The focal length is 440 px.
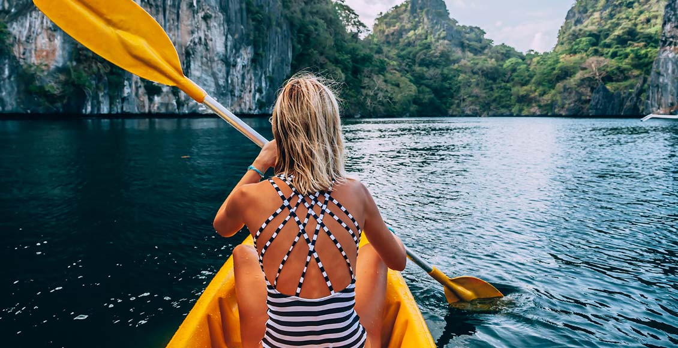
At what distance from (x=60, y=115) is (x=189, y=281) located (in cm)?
3174

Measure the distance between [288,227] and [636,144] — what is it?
20.2 meters

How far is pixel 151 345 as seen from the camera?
2.96 meters

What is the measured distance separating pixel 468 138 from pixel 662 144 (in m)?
8.32

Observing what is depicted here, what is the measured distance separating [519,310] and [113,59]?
3.63 metres

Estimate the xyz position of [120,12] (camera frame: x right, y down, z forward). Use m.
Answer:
(-1.43, -1.06, 2.89)

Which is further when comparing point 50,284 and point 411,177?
point 411,177

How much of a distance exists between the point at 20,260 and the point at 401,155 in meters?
12.0

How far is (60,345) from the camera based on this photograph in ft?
9.55

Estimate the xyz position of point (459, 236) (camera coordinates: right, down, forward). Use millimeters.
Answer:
(1575, 809, 5727)

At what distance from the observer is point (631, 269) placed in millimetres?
4547

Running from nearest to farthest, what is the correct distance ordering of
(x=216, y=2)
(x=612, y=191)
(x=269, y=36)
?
(x=612, y=191), (x=216, y=2), (x=269, y=36)

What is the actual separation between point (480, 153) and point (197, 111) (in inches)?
1123

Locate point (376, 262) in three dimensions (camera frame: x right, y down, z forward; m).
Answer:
(0.18, 0.41, 2.05)

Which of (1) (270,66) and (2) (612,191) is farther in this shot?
(1) (270,66)

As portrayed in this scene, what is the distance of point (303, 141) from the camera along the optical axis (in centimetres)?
150

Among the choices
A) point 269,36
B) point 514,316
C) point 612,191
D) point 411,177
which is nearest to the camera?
point 514,316

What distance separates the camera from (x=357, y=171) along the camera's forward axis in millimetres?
11227

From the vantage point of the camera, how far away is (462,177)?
10.5 metres

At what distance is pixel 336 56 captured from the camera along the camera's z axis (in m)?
54.9

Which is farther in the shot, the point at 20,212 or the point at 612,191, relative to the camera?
the point at 612,191

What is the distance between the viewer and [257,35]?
1673 inches

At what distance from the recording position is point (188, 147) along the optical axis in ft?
49.3
